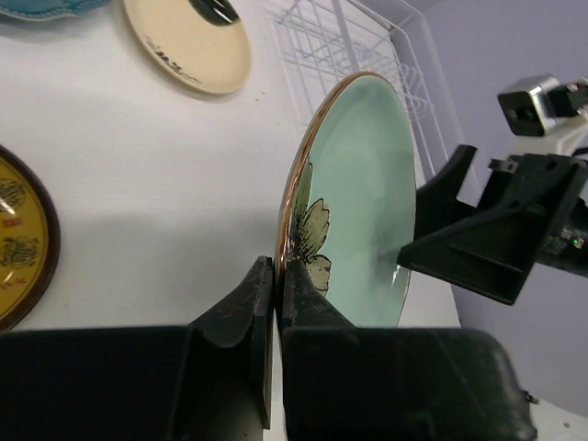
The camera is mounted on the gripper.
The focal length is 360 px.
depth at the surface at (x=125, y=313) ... 27.8 centimetres
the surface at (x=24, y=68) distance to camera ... 26.7 centimetres
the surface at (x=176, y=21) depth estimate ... 38.2 centimetres
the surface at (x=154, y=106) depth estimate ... 33.9 centimetres
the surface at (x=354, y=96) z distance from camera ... 17.7 centimetres
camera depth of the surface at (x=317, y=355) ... 3.2 centimetres
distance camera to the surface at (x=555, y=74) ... 66.2 centimetres
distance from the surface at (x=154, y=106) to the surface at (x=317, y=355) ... 35.8 centimetres
